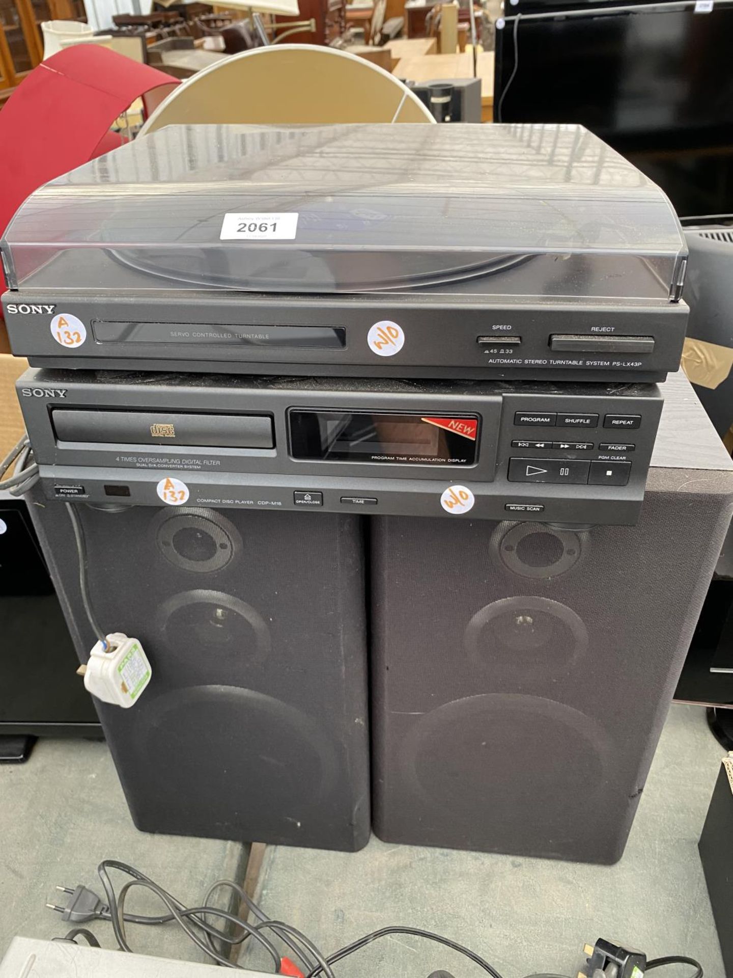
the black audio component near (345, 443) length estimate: 0.354 m
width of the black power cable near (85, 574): 0.005 m
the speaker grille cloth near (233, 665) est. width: 0.199 m
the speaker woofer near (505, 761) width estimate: 0.152 m
